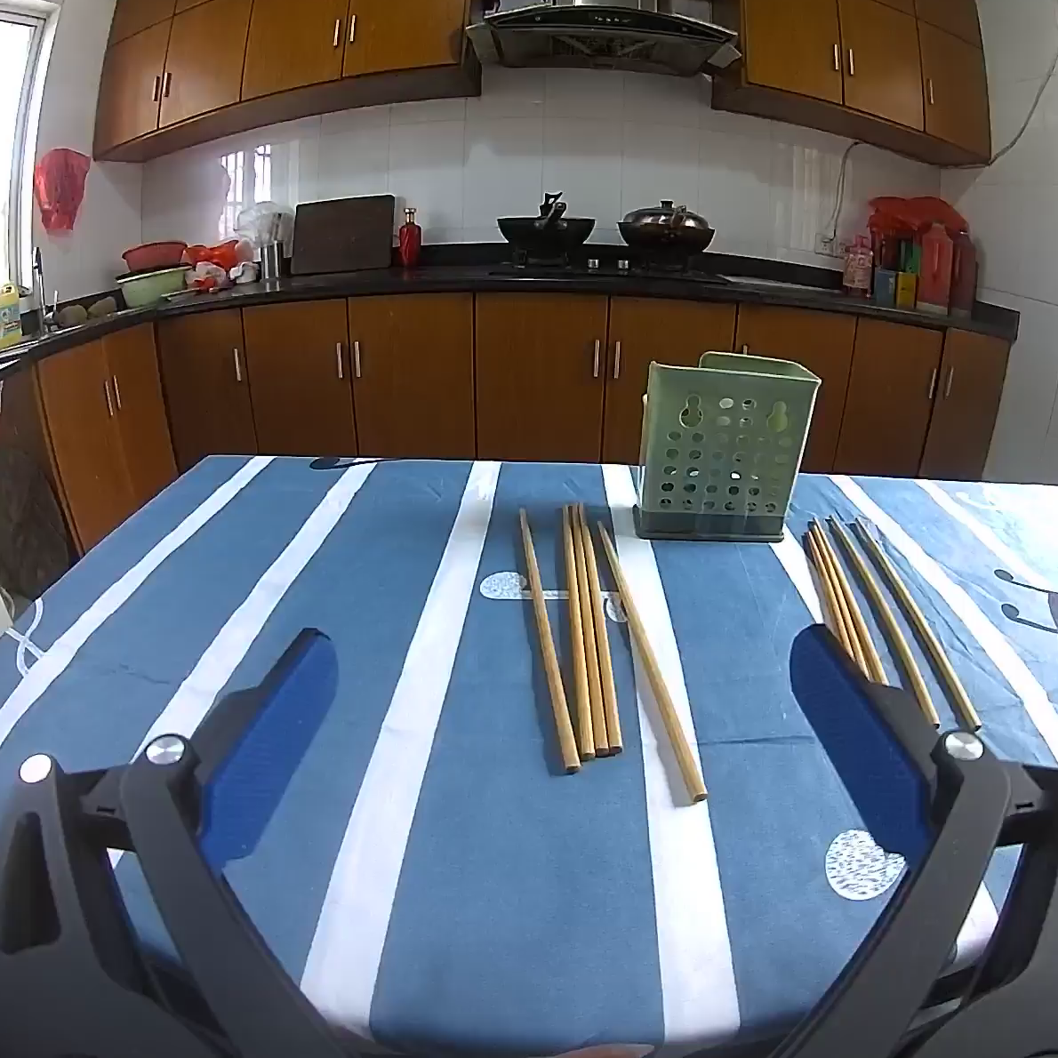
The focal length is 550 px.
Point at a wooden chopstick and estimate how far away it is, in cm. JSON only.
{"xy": [690, 771], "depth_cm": 23.1}
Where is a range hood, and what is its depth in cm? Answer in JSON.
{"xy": [605, 20], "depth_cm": 123.3}
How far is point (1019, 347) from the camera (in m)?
1.482
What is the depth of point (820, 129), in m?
1.728
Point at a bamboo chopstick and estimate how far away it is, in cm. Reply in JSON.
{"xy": [872, 546], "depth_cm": 43.5}
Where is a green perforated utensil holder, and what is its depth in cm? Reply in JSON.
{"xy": [729, 421], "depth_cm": 40.3}
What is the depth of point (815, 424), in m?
1.660
